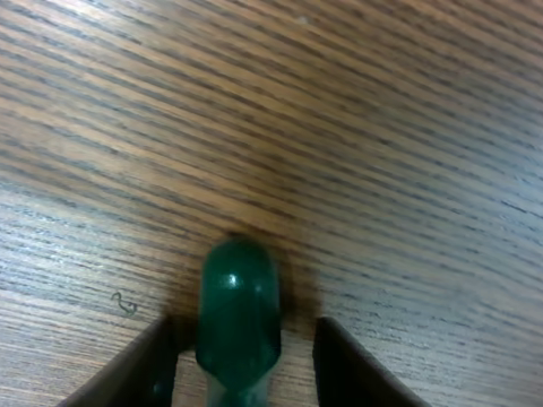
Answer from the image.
the spot at pixel (x=315, y=215) depth (from camera) (cm)	8.7
camera distance difference the spot at pixel (x=414, y=300) vs the spot at pixel (x=41, y=61) (cm)	3.1
range to the spot at pixel (x=423, y=227) (cm)	9.1
camera-to-spot at pixel (x=109, y=343) distance (cm)	9.5
estimated depth of the spot at pixel (x=518, y=117) (cm)	8.3
